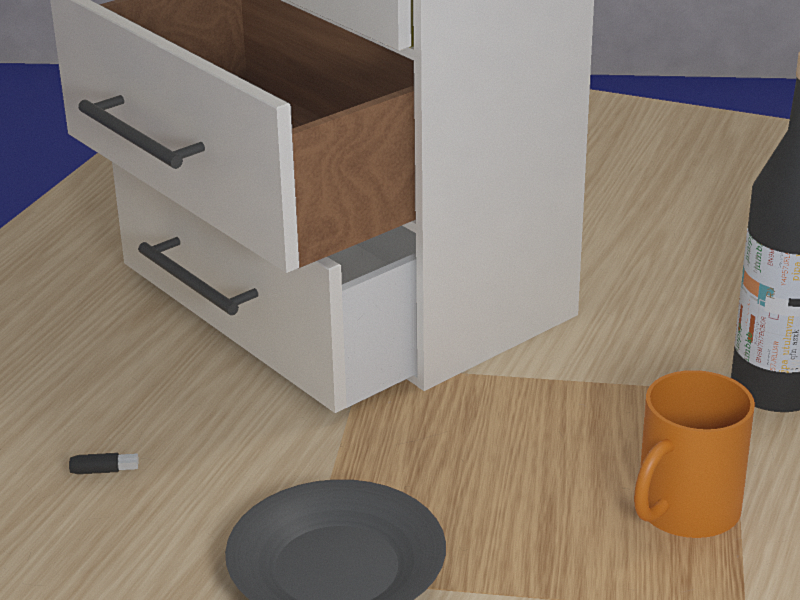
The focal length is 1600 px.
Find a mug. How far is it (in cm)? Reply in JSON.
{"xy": [693, 461], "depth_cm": 115.5}
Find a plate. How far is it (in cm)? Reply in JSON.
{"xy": [336, 544], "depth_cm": 118.4}
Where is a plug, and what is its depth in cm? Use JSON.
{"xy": [102, 463], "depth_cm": 126.3}
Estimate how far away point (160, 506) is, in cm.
123.3
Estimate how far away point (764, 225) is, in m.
1.254
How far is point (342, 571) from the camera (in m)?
1.158
